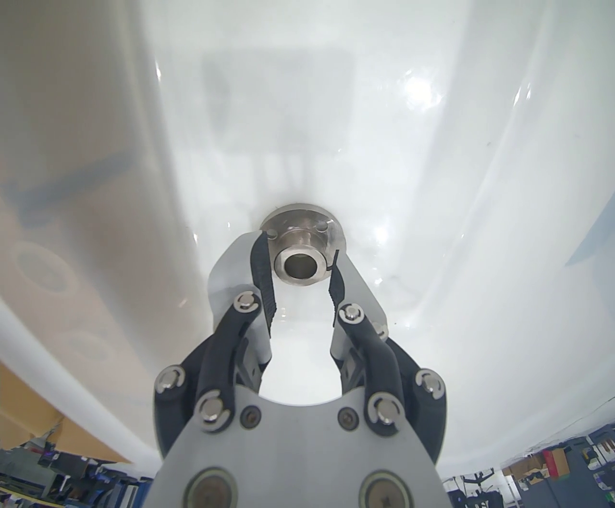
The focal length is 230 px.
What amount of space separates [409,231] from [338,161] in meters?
0.063

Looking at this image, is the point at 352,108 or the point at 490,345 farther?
the point at 490,345

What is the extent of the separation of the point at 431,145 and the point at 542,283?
0.159m

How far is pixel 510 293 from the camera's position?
0.177 m

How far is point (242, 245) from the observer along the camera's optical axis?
11.5 centimetres

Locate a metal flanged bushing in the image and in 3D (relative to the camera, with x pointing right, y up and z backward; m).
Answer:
(299, 263), at (0.000, -0.003, -0.130)

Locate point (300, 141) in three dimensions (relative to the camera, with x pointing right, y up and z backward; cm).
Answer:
(0.0, 5.8, -11.3)

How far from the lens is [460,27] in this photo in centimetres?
8.6

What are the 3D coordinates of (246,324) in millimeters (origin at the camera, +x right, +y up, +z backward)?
(-20, -25, -85)

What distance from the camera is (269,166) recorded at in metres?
0.120

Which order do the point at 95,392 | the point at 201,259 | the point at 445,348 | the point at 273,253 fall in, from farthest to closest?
the point at 445,348 > the point at 201,259 > the point at 273,253 > the point at 95,392

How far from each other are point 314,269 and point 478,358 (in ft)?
0.760

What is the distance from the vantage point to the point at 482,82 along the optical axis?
0.098 meters

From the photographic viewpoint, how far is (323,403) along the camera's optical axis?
62 millimetres

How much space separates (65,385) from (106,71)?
119mm

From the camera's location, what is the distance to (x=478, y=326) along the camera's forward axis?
200 mm

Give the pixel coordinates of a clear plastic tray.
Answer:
[432,144]

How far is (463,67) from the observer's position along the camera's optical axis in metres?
0.095

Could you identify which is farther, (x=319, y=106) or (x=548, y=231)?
(x=548, y=231)
